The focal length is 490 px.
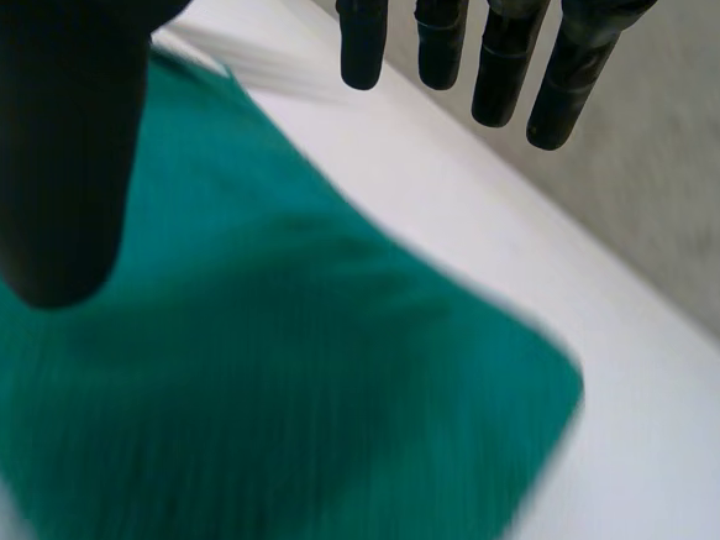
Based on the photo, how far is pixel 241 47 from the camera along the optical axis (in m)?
0.465

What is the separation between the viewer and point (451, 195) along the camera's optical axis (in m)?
0.461

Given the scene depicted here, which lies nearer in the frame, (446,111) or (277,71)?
(277,71)

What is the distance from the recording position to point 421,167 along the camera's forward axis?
0.471 meters

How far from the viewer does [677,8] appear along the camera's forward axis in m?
0.533

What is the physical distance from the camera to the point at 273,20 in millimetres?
591

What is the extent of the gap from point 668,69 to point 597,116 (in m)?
0.084

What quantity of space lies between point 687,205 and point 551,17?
0.929 ft

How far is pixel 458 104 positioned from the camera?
70.9cm

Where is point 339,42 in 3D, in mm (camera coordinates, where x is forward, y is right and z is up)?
(701, -31, 332)

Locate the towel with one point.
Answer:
(262, 398)

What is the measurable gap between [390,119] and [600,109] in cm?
26.5

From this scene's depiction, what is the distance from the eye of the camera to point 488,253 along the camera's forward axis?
40.9 cm

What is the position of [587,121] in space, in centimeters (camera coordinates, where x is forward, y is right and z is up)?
(60.4, 28.1, 18.4)

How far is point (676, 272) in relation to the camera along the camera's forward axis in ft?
1.856

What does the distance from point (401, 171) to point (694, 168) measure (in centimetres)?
34.7

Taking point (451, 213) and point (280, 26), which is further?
point (280, 26)
